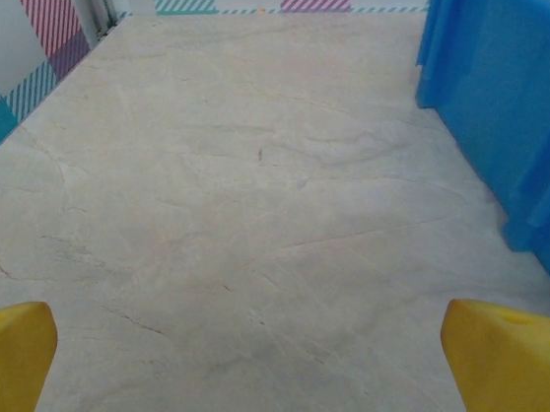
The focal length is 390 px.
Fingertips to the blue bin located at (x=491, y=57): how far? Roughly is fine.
approx. 8 inches
